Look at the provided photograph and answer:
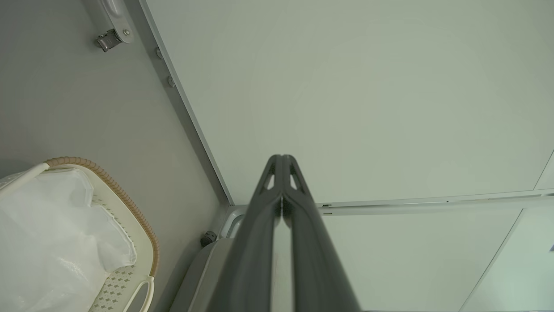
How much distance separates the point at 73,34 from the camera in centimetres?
49.2

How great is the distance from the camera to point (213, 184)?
38.44 inches

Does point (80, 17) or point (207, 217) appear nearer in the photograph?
point (80, 17)

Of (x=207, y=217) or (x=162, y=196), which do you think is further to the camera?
(x=207, y=217)

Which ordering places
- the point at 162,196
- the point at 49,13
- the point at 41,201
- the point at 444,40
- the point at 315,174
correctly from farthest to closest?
the point at 315,174, the point at 162,196, the point at 444,40, the point at 49,13, the point at 41,201

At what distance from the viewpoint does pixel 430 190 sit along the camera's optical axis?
2.528ft

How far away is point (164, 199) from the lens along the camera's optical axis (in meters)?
0.69

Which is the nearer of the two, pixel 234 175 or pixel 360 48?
pixel 360 48

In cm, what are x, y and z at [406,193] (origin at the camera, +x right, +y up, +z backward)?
(48.6, -14.1, -80.0)

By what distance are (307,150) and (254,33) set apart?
0.40 metres

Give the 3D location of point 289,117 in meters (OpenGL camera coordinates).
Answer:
(0.041, 0.126, -0.726)

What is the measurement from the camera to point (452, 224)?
0.83 m

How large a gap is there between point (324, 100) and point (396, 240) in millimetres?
695

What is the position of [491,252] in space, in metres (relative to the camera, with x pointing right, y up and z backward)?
(0.906, -0.407, -0.854)

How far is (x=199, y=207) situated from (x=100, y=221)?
484mm

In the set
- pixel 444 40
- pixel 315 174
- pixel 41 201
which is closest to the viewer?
pixel 41 201

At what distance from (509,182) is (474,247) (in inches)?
12.99

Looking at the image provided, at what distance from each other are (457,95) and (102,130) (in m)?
0.96

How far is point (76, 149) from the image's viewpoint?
0.46 metres

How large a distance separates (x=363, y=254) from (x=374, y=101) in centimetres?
72.4

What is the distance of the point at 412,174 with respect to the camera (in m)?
0.75

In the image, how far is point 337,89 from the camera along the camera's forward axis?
0.66m

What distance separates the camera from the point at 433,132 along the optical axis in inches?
26.20
